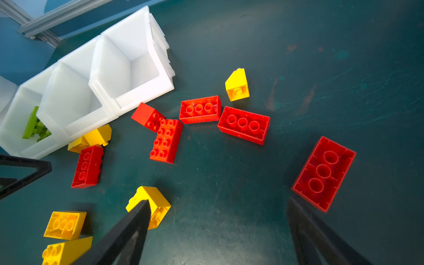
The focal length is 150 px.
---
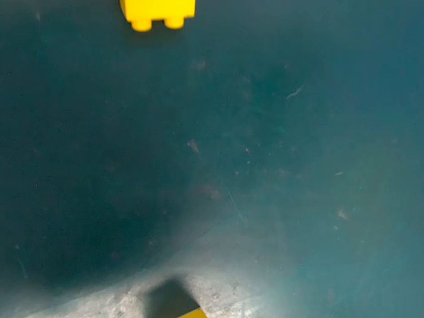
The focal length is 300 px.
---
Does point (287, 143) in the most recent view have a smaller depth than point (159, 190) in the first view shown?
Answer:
yes
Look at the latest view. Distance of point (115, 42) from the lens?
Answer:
roughly 146 millimetres
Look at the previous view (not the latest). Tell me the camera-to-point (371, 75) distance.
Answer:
roughly 194 millimetres
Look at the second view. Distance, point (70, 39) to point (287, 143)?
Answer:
roughly 123 millimetres
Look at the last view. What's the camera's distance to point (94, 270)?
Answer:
roughly 139 millimetres
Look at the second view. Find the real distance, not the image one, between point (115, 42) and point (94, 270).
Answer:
roughly 103 millimetres
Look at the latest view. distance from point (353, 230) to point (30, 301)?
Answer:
roughly 183 millimetres
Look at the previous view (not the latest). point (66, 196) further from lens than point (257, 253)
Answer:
yes
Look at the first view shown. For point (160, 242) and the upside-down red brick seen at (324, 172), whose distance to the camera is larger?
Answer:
point (160, 242)
